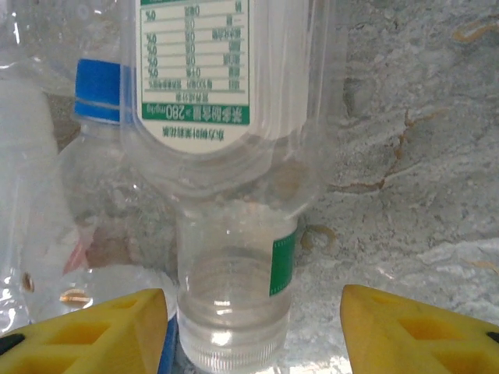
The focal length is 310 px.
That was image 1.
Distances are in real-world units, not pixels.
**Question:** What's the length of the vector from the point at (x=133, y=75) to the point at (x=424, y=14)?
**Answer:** roughly 9.2 centimetres

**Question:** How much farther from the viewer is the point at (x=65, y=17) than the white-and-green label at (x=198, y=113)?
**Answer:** roughly 8.3 centimetres

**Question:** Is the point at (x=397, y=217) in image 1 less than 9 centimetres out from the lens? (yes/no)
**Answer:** no

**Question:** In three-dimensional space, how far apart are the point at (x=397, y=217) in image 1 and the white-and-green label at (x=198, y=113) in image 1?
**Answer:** roughly 8.3 centimetres

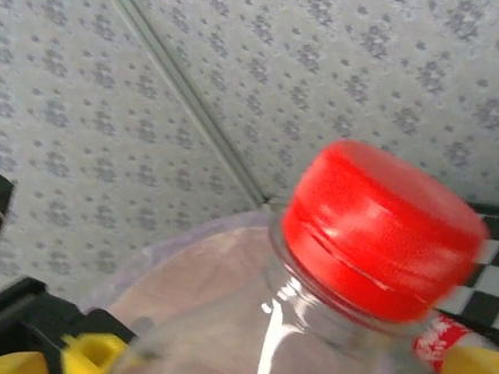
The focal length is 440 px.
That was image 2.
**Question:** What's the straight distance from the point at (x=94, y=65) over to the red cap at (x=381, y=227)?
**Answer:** roughly 80.1 centimetres

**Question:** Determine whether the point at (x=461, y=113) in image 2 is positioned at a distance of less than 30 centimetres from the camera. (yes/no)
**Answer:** no

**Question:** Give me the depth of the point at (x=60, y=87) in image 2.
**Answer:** roughly 76.1 centimetres

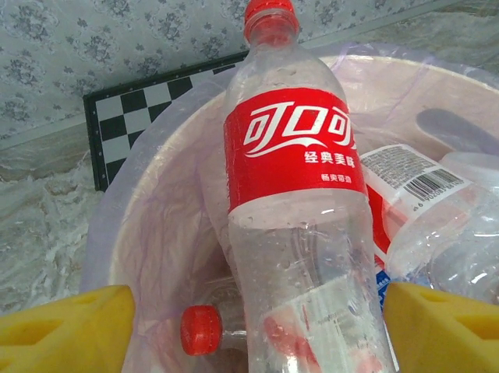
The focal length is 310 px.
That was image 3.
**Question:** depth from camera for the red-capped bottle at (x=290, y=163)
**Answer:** roughly 11.5 centimetres

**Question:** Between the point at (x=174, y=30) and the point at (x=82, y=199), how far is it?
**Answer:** roughly 30.8 centimetres

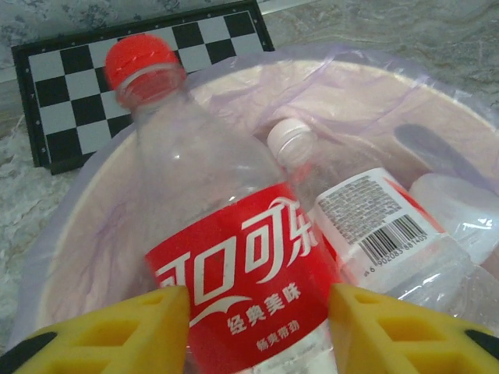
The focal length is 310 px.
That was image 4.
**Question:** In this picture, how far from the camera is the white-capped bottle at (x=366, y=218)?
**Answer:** roughly 14.5 centimetres

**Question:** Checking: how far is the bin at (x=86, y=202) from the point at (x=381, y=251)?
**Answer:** roughly 13.4 centimetres

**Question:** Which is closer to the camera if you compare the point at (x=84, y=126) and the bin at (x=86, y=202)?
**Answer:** the bin at (x=86, y=202)

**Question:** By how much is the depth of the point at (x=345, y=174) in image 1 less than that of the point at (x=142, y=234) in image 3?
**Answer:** 5.2 centimetres

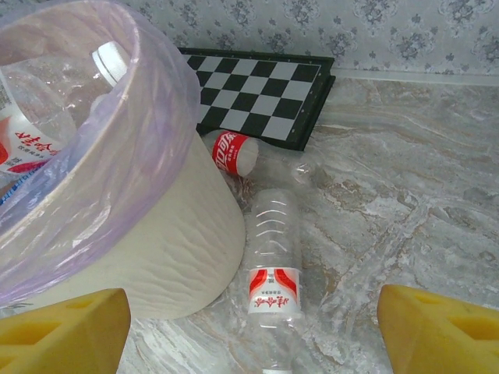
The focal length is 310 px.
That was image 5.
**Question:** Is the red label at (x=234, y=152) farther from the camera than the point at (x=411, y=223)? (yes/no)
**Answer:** yes

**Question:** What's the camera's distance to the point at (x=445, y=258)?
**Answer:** roughly 35.5 centimetres

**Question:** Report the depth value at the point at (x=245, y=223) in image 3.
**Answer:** roughly 11.8 centimetres

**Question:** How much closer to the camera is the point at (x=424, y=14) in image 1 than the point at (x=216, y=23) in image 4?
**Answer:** 35.8 centimetres

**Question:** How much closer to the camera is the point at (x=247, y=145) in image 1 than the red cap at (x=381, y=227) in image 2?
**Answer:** 2.6 centimetres

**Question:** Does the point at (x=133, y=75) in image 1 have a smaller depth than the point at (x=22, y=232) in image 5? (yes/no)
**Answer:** yes

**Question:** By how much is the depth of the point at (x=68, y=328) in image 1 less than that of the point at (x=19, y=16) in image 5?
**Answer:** 22.0 centimetres

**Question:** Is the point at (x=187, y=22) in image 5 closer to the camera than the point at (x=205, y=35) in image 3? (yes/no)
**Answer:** no

